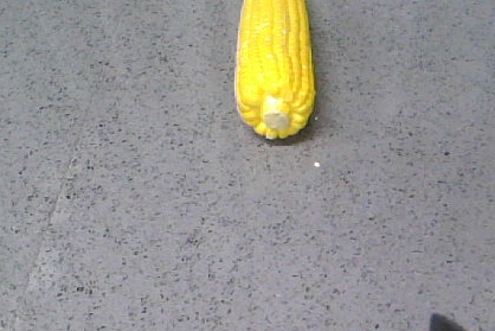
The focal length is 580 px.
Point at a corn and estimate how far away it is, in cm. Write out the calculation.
Pixel: (275, 93)
Edge pixels: (237, 48), (310, 48)
Size in pixels = 310 - 237 = 73 px
Actual size: about 4.7 cm
Distance = focal length * actual size / size in pixels = 580 * 4.7 / 73 = 37.3 cm
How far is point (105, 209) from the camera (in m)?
0.344
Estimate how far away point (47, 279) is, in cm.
31.6
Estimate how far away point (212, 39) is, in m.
0.440
